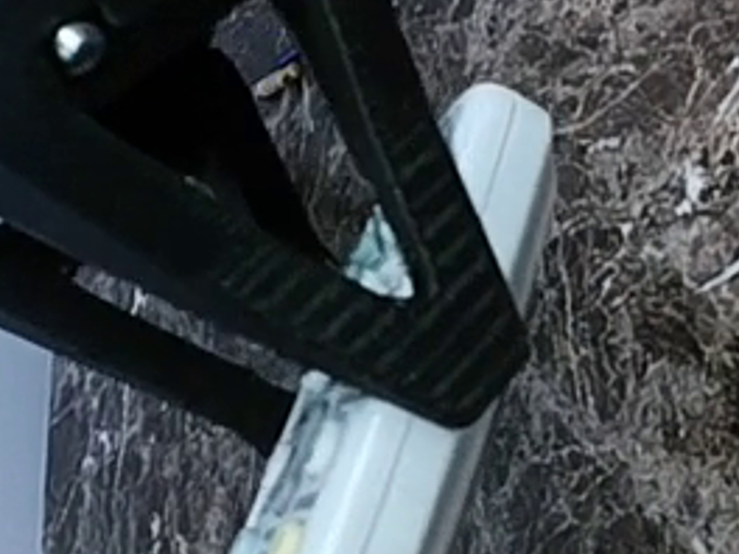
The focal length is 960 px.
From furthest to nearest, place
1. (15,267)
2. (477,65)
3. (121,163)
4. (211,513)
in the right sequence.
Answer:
(211,513)
(477,65)
(15,267)
(121,163)

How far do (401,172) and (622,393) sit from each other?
0.737ft

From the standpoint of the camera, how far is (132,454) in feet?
1.899

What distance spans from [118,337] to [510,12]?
311 millimetres

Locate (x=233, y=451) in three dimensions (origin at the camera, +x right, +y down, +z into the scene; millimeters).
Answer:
(-70, 91, 491)

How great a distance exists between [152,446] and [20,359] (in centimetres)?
25.5

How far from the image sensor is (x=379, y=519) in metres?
0.110

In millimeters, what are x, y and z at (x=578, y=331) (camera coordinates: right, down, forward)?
(75, 20, 340)

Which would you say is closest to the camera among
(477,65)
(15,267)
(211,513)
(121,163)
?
(121,163)

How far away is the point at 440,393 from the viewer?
0.113 meters

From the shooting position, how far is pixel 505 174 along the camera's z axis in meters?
0.130

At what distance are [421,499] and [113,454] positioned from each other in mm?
525

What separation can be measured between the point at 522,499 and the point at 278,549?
0.233 m

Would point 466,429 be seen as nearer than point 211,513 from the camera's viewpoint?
Yes

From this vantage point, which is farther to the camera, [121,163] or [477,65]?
[477,65]

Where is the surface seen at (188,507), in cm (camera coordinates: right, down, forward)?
(-9.7, 12.6, 50.7)

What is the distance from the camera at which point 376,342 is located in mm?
110

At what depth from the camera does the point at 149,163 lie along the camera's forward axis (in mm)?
102

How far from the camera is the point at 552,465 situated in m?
0.330

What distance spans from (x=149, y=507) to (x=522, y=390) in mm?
280

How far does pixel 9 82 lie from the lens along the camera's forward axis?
0.093m

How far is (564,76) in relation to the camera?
1.252 feet
